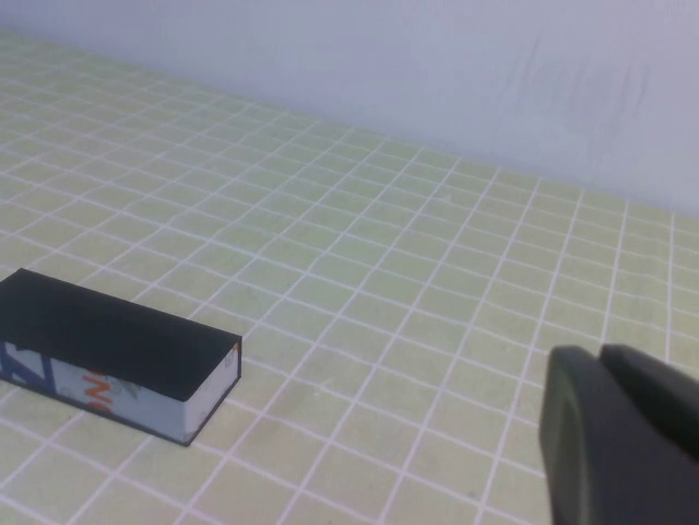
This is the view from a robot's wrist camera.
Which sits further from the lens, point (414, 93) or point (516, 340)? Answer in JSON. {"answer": "point (414, 93)"}
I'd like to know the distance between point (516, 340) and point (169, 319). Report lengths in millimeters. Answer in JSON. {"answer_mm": 263}
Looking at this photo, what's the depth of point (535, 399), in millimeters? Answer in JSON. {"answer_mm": 466}
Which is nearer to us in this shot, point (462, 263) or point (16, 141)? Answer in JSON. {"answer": "point (462, 263)"}
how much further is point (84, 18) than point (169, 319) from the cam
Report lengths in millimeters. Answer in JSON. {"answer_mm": 525}
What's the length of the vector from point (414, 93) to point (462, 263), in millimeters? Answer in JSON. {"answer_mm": 291}
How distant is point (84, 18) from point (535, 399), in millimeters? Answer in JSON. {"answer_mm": 850}
